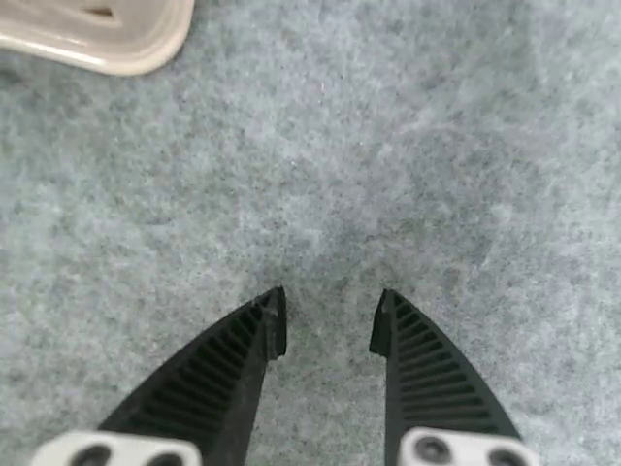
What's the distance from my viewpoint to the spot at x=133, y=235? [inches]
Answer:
About 4.8 inches.
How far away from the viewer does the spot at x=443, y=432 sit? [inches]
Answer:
About 3.2 inches.
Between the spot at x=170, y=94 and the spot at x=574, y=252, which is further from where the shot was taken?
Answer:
The spot at x=574, y=252.
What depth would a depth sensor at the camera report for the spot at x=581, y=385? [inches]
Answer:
About 5.9 inches.
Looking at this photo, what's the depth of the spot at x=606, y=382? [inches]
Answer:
About 6.0 inches.
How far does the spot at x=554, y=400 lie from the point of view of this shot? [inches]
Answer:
About 5.9 inches.
